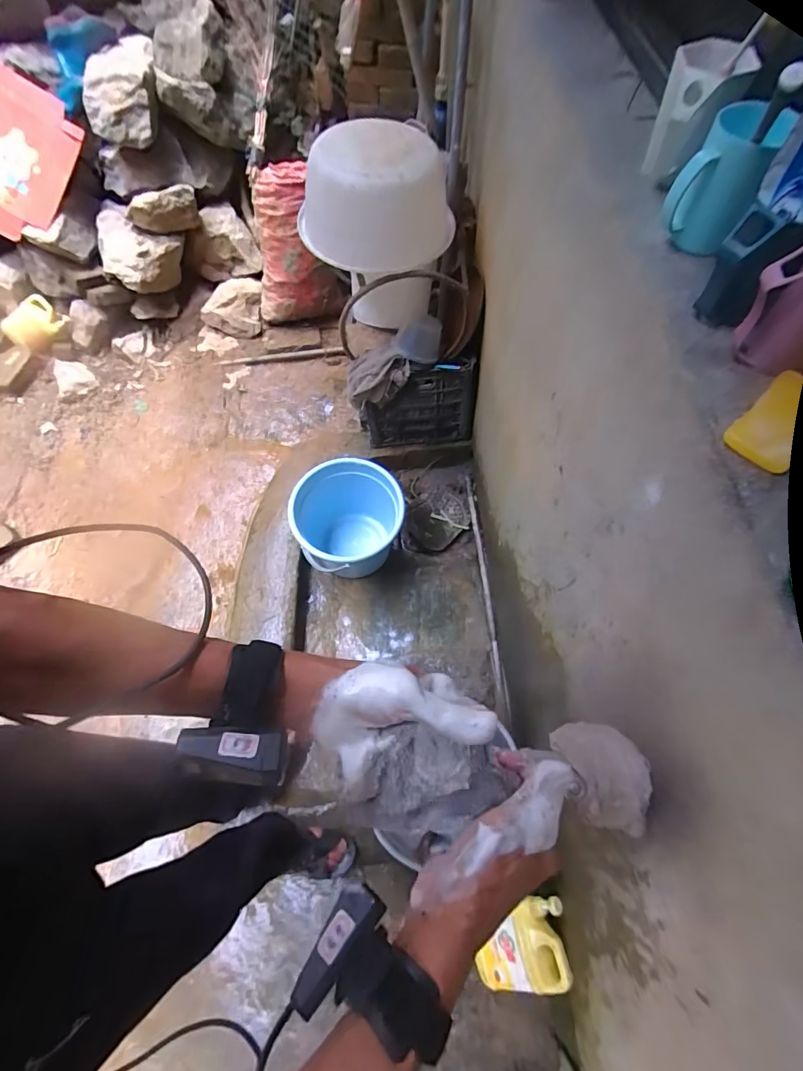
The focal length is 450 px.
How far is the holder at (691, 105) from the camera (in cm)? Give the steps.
Endpoints: (750, 46), (643, 176)
Physical size ≈ 18.9 cm
Size in the image = √((750 - 643)² + (176 - 46)²) = 168 px
Depth = focal length · physical size / size in the image = 450 · 18.9 / 168 = 50.6 cm
